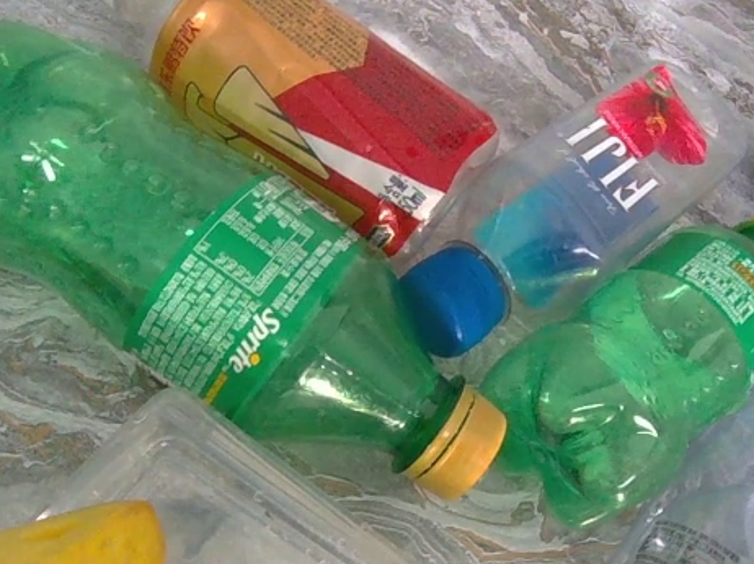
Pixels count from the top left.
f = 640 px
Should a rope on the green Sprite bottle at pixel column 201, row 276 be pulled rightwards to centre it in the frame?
Yes.

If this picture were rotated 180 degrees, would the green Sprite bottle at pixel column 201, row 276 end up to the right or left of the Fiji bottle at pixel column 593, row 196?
Right.

